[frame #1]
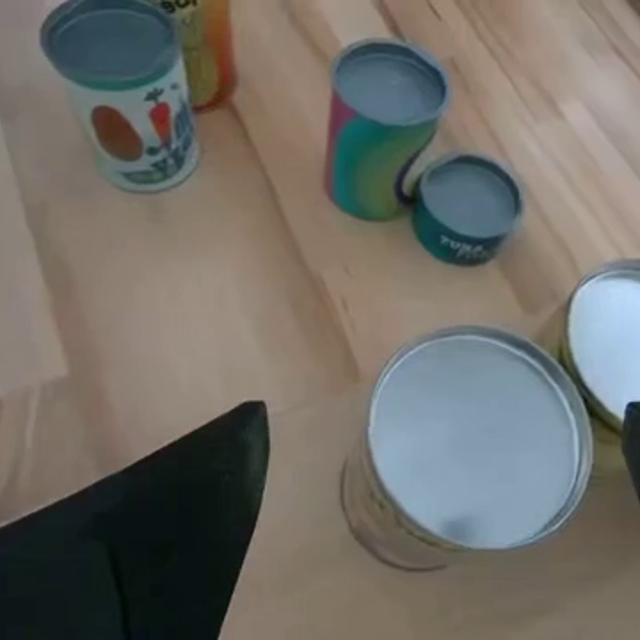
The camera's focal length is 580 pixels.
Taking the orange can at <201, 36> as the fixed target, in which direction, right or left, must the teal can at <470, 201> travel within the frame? left
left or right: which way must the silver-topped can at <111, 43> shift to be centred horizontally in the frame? right
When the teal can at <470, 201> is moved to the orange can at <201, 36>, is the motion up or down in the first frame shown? up
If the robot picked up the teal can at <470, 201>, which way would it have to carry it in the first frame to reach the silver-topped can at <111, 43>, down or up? up
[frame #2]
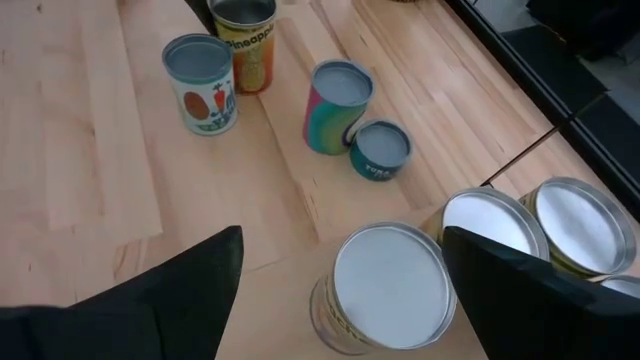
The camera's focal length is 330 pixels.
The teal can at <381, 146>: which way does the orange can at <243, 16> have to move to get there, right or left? right
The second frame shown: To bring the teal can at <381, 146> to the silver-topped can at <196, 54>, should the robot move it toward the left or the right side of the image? left
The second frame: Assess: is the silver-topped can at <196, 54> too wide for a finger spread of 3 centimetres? yep
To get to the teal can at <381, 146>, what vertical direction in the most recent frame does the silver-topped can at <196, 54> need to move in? down
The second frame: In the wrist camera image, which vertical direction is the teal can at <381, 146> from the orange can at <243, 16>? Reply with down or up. down
